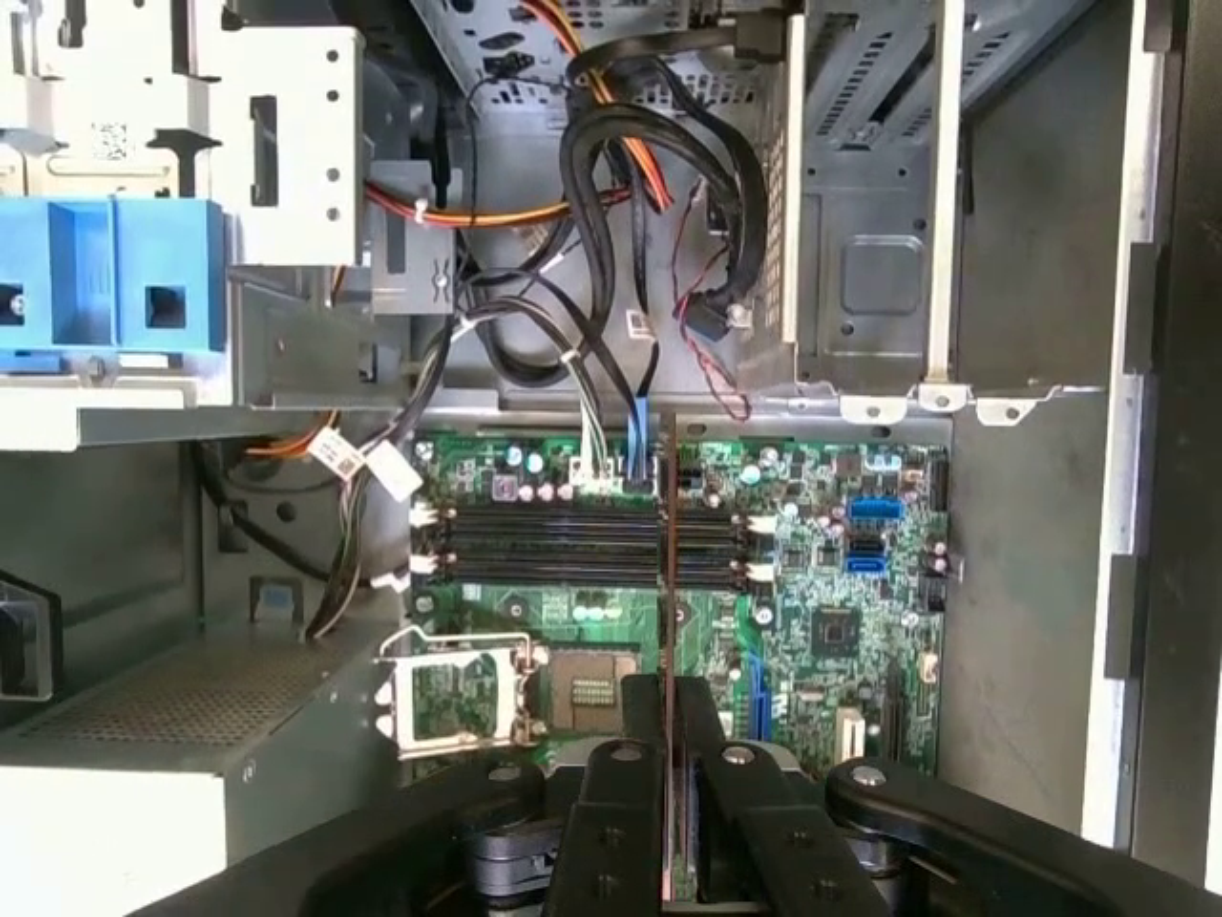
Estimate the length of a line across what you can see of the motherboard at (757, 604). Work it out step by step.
True size ≈ 24.0 cm
Endpoints: (418, 589), (942, 613)
Apparent size = √((942 − 418)² + (613 − 589)²) = 525 px
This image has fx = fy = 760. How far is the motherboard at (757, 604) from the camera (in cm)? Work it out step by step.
Distance from the camera = focal length × true size ÷ apparent size = 760 × 24.0 ÷ 525 = 34.7 cm
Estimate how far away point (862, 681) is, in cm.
34.5
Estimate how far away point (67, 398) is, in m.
0.20
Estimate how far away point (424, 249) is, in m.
0.30
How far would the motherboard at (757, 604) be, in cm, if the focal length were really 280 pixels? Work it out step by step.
Distance from the camera = focal length × true size ÷ apparent size = 280 × 24.0 ÷ 525 = 12.8 cm
